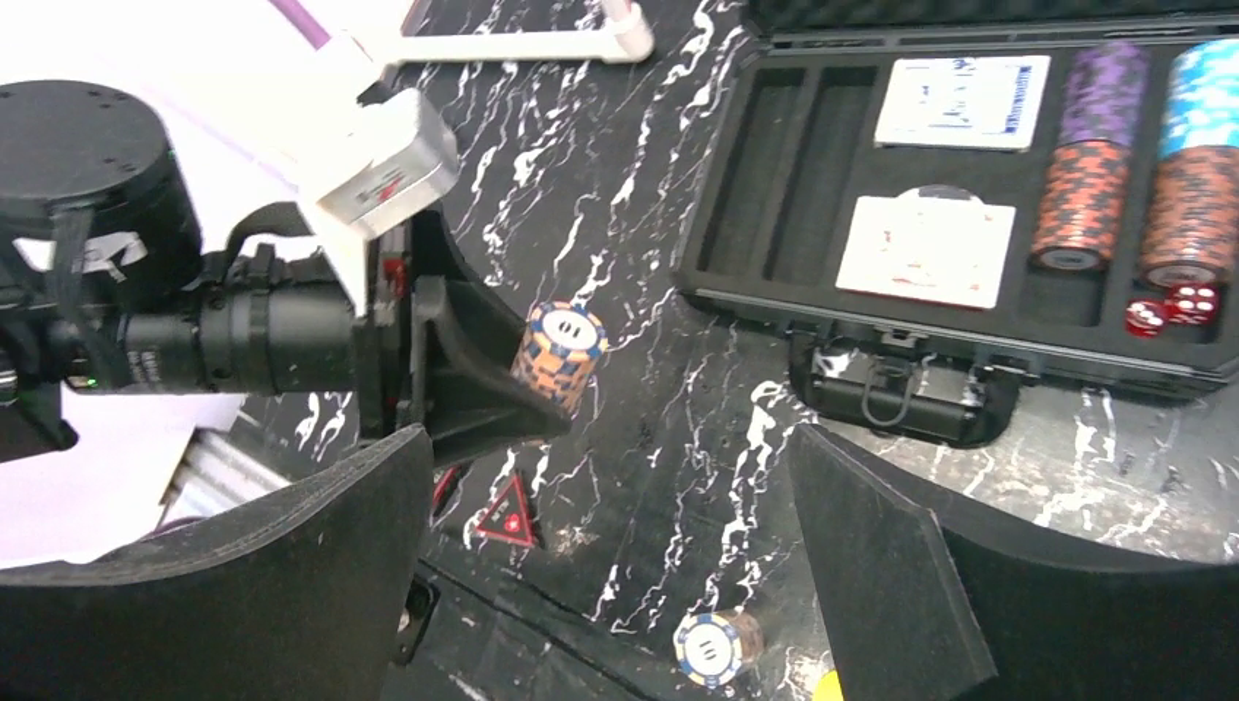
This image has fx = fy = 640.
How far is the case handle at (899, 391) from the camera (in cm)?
41.5
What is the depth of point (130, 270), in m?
0.209
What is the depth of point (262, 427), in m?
0.700
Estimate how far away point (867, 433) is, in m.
0.434
